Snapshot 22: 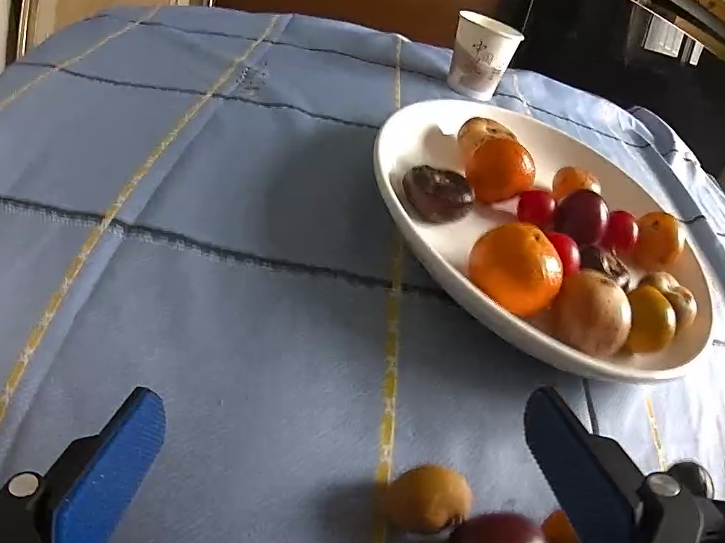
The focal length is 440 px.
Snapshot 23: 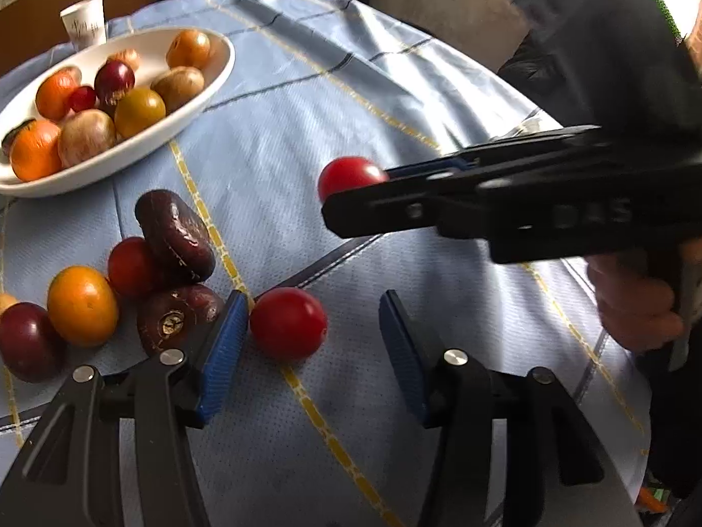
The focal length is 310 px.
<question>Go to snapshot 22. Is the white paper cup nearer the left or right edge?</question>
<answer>Right</answer>
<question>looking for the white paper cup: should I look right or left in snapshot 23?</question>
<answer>Left</answer>
